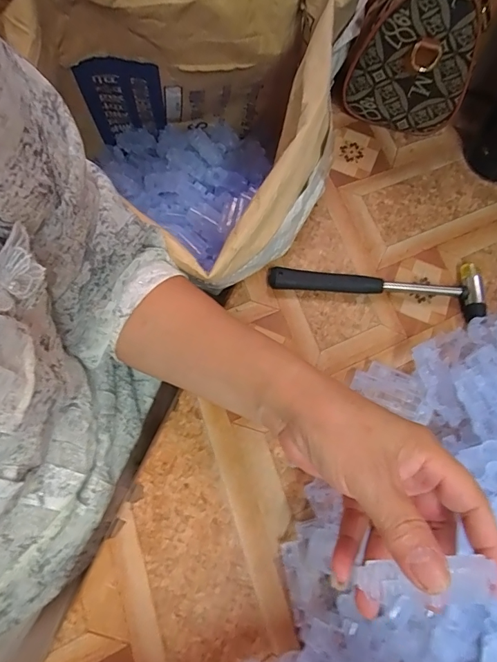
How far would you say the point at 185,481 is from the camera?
329 mm

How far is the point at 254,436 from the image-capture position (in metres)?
0.34

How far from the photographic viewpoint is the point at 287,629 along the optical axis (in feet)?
0.97

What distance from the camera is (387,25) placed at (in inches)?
14.52

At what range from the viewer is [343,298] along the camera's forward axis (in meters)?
0.39

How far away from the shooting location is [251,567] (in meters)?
0.31

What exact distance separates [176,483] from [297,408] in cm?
14.7

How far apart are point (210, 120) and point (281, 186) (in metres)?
0.61

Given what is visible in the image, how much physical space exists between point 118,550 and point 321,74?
1.423 ft

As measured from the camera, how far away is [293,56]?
0.64 meters

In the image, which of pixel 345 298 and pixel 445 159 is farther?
pixel 445 159

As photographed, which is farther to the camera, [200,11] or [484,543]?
[200,11]

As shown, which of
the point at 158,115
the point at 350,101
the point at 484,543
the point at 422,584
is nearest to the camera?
the point at 422,584

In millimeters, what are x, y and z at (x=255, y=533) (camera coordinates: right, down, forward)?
(7, 149, 317)

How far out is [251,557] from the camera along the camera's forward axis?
1.023 feet

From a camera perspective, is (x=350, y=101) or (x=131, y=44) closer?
(x=350, y=101)

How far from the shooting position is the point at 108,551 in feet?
1.02

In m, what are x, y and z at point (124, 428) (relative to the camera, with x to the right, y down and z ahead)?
(-0.109, 0.087, 0.396)

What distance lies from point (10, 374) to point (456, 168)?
1.560ft

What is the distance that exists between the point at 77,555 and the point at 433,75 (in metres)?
0.55

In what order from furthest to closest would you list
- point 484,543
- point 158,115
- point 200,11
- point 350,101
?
1. point 158,115
2. point 200,11
3. point 350,101
4. point 484,543

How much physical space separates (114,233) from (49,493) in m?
0.19

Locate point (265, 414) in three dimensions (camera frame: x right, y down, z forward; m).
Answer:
(0.012, 0.050, 0.255)
